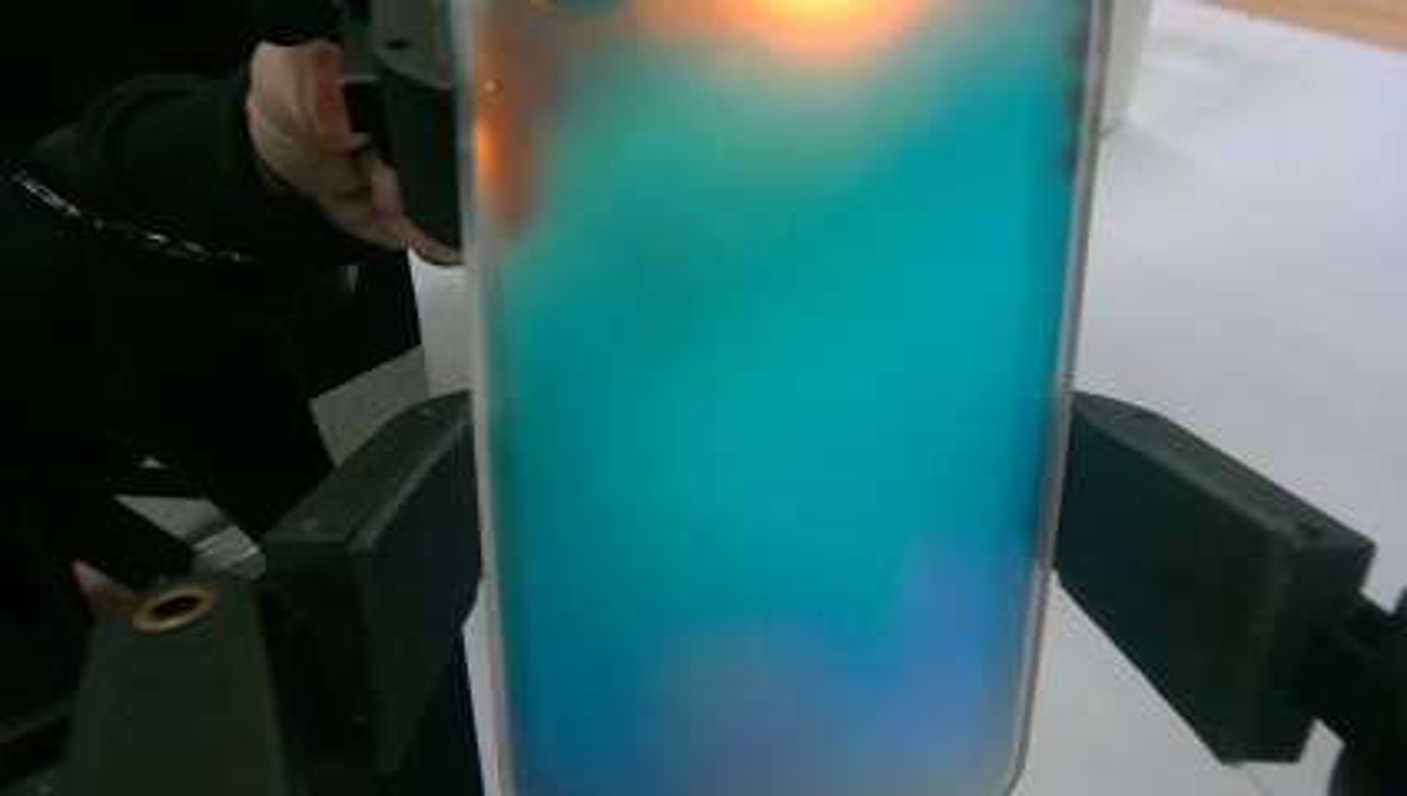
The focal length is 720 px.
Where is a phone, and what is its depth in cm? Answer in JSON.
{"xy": [778, 174], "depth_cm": 6.8}
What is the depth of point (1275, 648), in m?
0.066
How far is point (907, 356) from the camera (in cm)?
7.4
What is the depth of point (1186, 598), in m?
0.073
